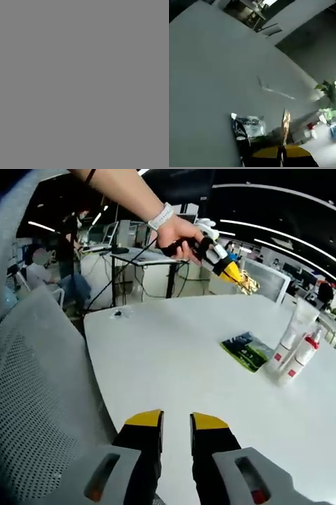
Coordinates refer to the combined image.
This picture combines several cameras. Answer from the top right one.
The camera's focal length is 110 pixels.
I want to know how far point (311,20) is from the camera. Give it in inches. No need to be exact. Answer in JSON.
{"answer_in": 112}
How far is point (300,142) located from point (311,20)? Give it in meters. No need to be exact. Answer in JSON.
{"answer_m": 3.82}
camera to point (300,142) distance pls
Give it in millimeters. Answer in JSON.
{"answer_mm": 260}
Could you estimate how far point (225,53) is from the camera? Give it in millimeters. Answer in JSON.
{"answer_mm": 421}
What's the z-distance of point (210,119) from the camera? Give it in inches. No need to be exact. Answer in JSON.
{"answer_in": 9}
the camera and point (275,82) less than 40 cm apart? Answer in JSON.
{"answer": false}
